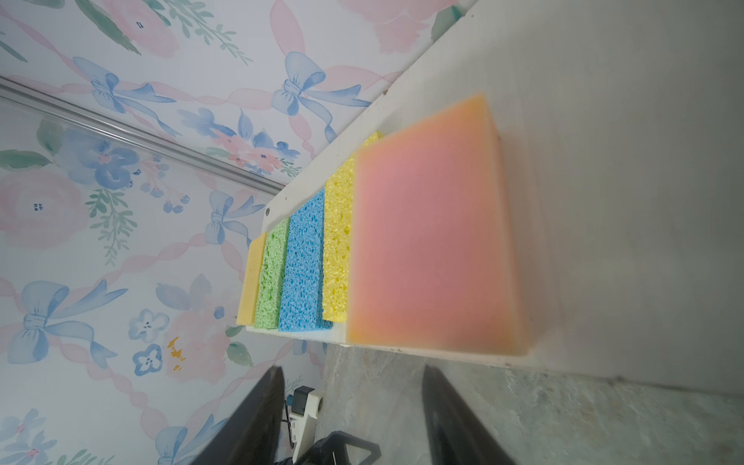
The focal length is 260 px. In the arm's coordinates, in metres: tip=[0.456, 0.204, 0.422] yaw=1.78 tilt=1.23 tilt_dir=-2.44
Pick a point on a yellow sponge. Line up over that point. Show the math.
Yellow sponge: pixel (339, 186)
Spot straight below the gripper: (446, 382)
Error right in the picture ≈ -0.064 m
Error up in the picture ≈ 0.142 m
Picture right, in the arm's axes = (cos(yaw), sin(yaw)) = (cos(1.78), sin(1.78)) = (-0.208, 0.978)
Picture up, in the arm's axes = (-sin(yaw), cos(yaw)) = (-0.978, -0.208)
Move = error right × picture right + error up × picture up = -0.064 × (-0.208, 0.978) + 0.142 × (-0.978, -0.208) = (-0.126, -0.092) m
Goal = tip + move = (0.456, 0.204) + (-0.126, -0.092) = (0.330, 0.112) m
Distance to move = √((-0.126)² + (-0.092)²) = 0.156 m
Lined up before the move (within 0.02 m)? 0.156 ≥ 0.02, so no
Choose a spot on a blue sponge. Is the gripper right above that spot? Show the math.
Blue sponge: pixel (300, 314)
Spot straight below the gripper: (446, 382)
Error right in the picture ≈ -0.129 m
Error up in the picture ≈ 0.053 m
Picture right, in the arm's axes = (cos(yaw), sin(yaw)) = (cos(1.78), sin(1.78)) = (-0.208, 0.978)
Picture up, in the arm's axes = (-sin(yaw), cos(yaw)) = (-0.978, -0.208)
Move = error right × picture right + error up × picture up = -0.129 × (-0.208, 0.978) + 0.053 × (-0.978, -0.208) = (-0.025, -0.137) m
Goal = tip + move = (0.456, 0.204) + (-0.025, -0.137) = (0.431, 0.067) m
Distance to move = √((-0.025)² + (-0.137)²) = 0.139 m
Lined up (within 0.02 m)? 0.139 ≥ 0.02, so no
